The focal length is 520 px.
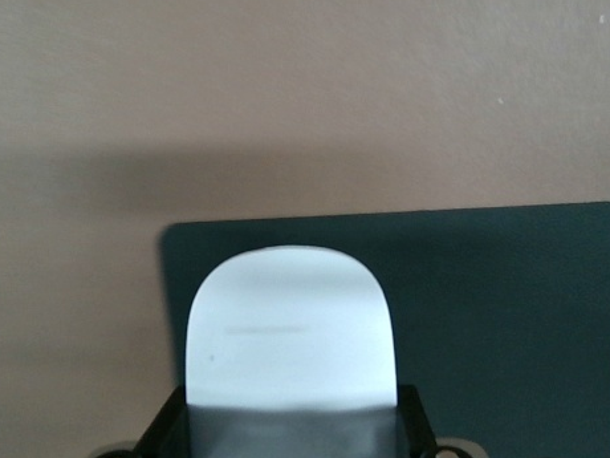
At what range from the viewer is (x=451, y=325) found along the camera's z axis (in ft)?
0.758

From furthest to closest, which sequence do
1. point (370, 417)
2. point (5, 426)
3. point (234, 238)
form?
point (5, 426) > point (234, 238) > point (370, 417)

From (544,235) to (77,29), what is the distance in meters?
0.216

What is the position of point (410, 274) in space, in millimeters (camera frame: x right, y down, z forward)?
(47, 20, 227)

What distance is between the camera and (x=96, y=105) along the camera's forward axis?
0.221 m

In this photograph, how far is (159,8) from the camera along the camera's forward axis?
210 mm

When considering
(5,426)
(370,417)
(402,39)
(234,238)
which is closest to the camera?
(370,417)

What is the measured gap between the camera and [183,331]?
0.798 feet

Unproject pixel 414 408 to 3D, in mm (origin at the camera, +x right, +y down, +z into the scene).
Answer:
(30, 49, 140)

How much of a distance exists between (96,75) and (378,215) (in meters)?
0.134

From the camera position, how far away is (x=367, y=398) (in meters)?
0.146

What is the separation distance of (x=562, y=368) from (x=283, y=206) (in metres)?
0.148

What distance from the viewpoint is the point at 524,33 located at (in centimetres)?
20.0

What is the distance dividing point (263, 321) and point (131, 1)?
14.7 cm

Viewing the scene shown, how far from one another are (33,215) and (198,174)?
78mm

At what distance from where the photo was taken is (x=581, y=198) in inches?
8.39

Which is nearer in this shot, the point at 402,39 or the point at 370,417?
the point at 370,417

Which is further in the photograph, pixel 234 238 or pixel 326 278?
pixel 234 238

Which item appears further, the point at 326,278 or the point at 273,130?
the point at 273,130

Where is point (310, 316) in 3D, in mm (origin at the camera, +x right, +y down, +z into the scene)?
(2, 25, 147)

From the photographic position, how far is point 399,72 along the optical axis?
20.7cm

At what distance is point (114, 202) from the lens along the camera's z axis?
23.1 cm

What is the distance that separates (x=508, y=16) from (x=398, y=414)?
158mm
